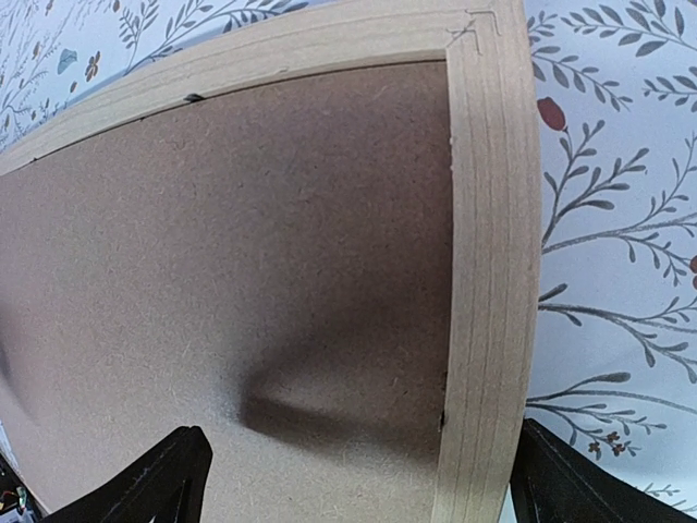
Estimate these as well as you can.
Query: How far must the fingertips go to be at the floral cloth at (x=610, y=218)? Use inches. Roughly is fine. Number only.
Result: 4
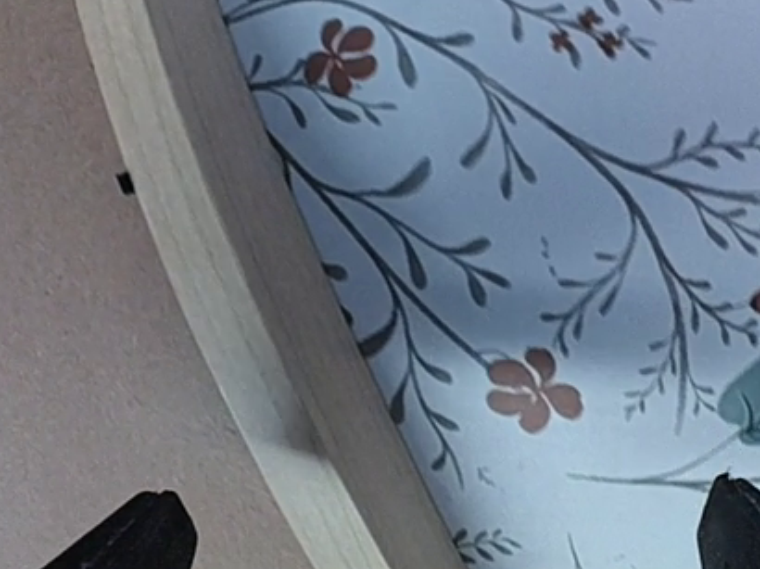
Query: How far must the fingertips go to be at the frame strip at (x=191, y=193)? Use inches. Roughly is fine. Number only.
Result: 3
